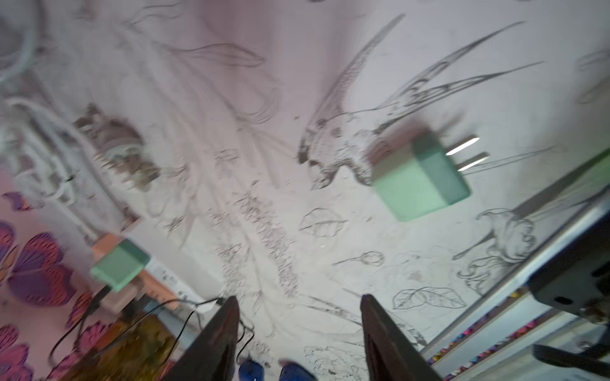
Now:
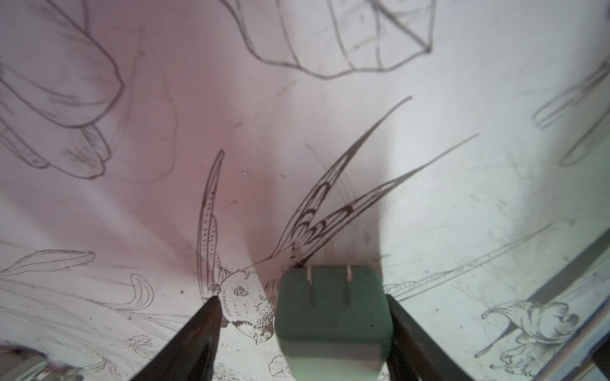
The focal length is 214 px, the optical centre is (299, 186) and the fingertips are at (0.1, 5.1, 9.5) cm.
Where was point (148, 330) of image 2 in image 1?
[243, 147]
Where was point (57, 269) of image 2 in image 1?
[227, 64]
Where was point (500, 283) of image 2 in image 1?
[501, 188]
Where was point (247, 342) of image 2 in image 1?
[305, 185]
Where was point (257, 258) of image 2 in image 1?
[367, 107]
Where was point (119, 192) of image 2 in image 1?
[320, 18]
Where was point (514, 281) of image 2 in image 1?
[511, 190]
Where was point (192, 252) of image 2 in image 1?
[330, 84]
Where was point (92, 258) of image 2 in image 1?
[259, 63]
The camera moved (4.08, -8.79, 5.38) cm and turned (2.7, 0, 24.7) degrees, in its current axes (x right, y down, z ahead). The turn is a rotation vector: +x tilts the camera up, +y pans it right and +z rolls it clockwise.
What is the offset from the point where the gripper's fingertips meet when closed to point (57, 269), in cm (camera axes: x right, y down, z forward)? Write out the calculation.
Match in image 1: (227, 64)
Lens distortion: small, but non-square pixels can throw off triangulation
Estimated depth ≈ 11.0 cm
Right of the camera ≈ -12.4 cm
Down from the camera ≈ 4.0 cm
Offset = (right, down, depth) − fingertips = (-12.4, 4.0, 11.0) − (0.1, 5.1, 9.5) = (-12.5, -1.1, 1.5) cm
Would closing now pinch that exact spot? no
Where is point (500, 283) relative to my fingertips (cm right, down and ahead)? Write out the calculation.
Match in image 1: (501, 188)
Lens distortion: small
With the camera's turn undone = (501, 188) rotated by (-2.7, 0, -24.7) degrees = (484, 114)
Shift in y = 114 − 283 = -169 px
Pixels from centre = 114 − 186 = -72 px
Depth = (focal length × move down − pixels from centre × move ahead) / shift = (214 × (-8.79) − (-72) × 5.38) / (-169) = (-1881.06 − (-387.36)) / (-169) = -1493.7 / (-169) = 8.8 cm
Right of the camera ≈ 8.3 cm
Down from the camera ≈ 3.7 cm
Offset = (right, down, depth) − fingertips = (8.3, 3.7, 8.8) − (0.1, 5.1, 9.5) = (8.2, -1.4, -0.7) cm
Would closing now pinch that exact spot? no
